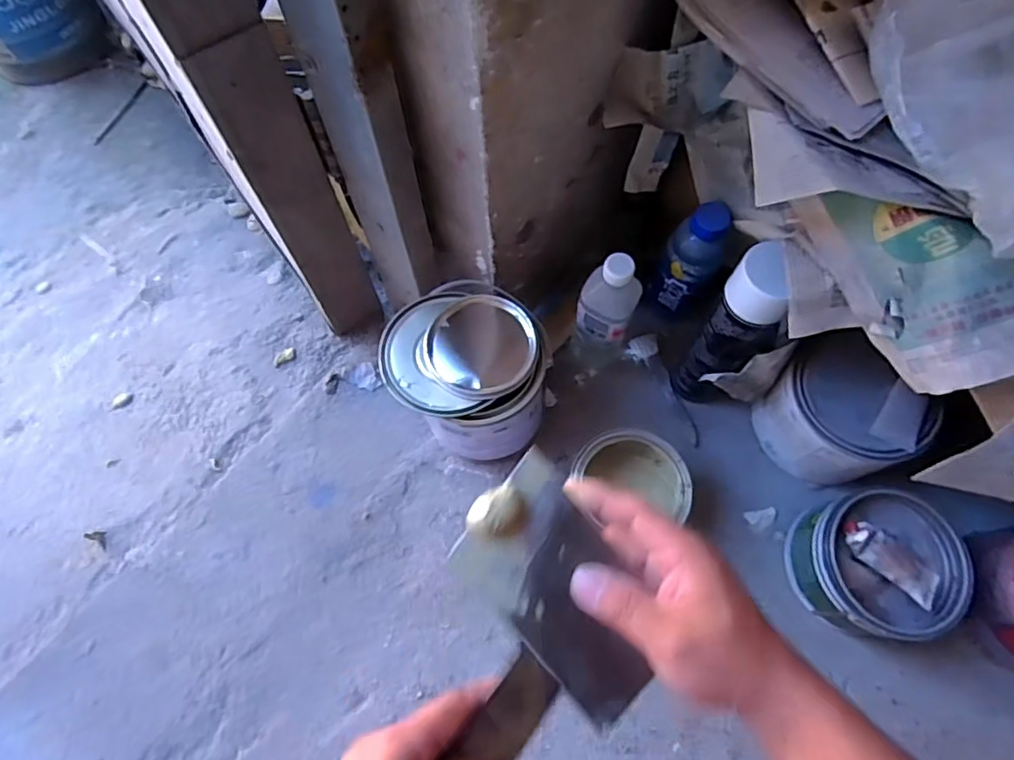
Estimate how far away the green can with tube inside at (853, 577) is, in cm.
66.1
